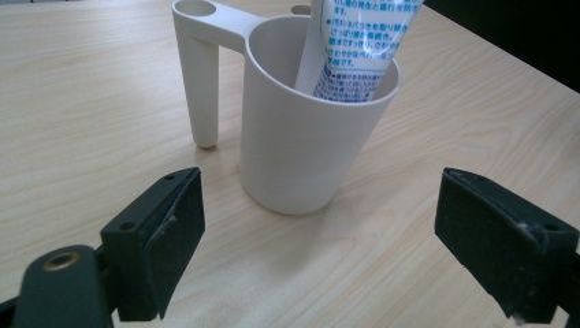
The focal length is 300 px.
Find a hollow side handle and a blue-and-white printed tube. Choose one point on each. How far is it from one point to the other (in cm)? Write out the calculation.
Hollow side handle: at (200, 75), depth ≈ 16.4 cm
Blue-and-white printed tube: at (356, 47), depth ≈ 11.1 cm
Difference across the image ≈ 7.5 cm
Depth difference = 16.4 - 11.1 = 5.3 cm
Distance = √(difference across the image² + depth difference²) = √(7.5² + 5.3²) = 9.2 cm
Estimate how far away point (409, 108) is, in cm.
29.9
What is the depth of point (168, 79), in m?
0.26
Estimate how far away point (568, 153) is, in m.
0.30
